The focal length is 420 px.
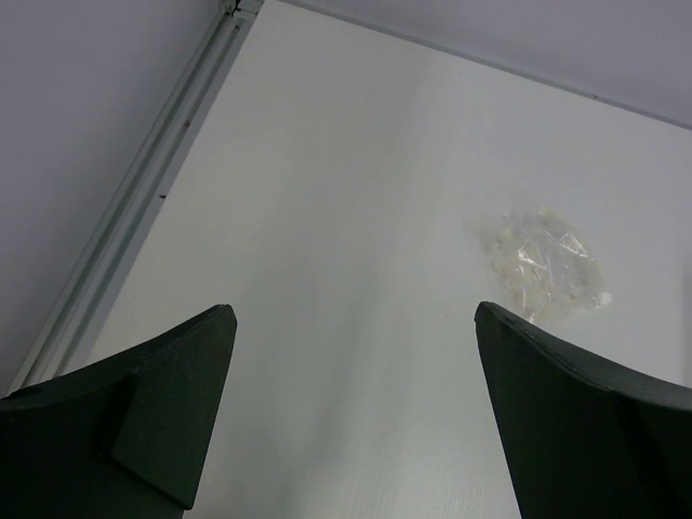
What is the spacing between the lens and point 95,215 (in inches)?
19.26

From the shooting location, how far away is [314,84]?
60.1cm

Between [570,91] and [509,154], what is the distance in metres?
0.200

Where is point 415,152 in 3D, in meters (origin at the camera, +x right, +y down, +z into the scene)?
(0.088, -0.146, 0.577)

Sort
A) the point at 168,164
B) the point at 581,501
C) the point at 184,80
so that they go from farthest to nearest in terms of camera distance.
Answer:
the point at 184,80 > the point at 168,164 > the point at 581,501

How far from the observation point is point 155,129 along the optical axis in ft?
1.794

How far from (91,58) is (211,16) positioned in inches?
11.11

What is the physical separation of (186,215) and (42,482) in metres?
0.459

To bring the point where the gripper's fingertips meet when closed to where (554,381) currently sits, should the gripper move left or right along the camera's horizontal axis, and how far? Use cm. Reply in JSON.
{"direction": "right", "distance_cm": 4.3}

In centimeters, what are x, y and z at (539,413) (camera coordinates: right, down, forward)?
(4.4, 3.6, 9.9)

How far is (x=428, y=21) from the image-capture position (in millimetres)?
654

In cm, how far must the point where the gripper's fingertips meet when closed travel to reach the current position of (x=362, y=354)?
31.7

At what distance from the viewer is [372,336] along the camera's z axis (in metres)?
0.464

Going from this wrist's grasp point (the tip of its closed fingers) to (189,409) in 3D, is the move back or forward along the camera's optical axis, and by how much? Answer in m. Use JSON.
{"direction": "back", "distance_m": 0.039}

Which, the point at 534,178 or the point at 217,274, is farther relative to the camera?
the point at 534,178

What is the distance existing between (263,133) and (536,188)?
1.246ft

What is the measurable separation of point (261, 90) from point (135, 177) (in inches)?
8.06

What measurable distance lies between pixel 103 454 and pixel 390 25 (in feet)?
2.401

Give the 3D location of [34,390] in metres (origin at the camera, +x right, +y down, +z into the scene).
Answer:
(-0.058, 0.024, 0.076)

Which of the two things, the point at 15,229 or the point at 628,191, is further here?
the point at 628,191

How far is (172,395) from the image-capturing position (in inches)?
3.94

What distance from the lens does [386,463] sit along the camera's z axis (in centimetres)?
41.5

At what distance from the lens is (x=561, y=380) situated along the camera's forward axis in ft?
0.288

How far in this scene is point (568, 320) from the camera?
0.507 meters

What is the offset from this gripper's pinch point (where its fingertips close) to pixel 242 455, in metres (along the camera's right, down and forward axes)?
(-0.105, 0.167, 0.250)

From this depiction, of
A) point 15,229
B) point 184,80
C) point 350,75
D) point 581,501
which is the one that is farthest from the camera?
point 350,75

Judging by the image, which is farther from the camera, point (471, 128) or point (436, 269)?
point (471, 128)
